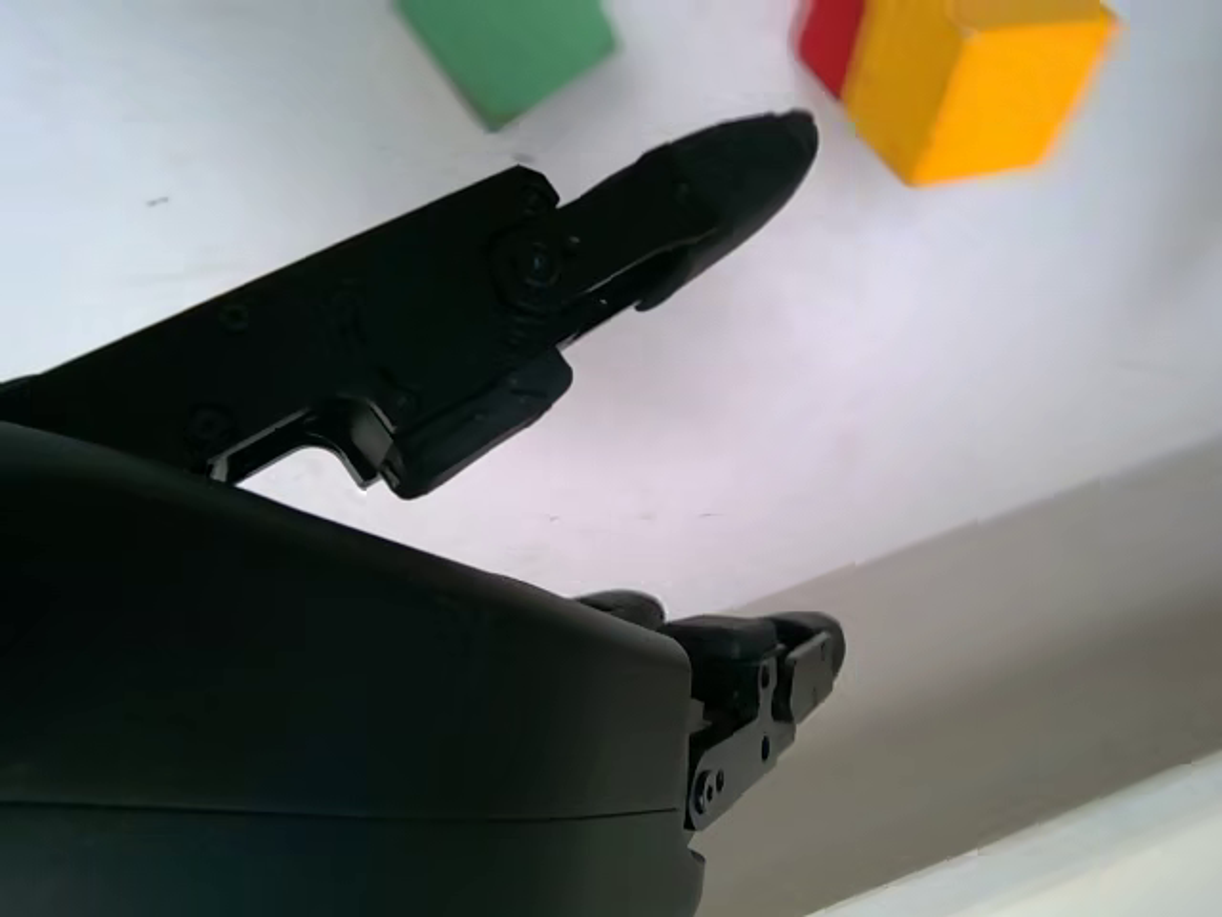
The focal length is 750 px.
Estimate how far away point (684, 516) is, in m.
0.550
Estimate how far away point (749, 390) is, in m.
0.456
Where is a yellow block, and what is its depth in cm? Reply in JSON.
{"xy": [965, 86], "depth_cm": 20.5}
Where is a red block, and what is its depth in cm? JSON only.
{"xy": [816, 52], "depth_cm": 27.1}
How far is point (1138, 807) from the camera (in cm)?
64.3
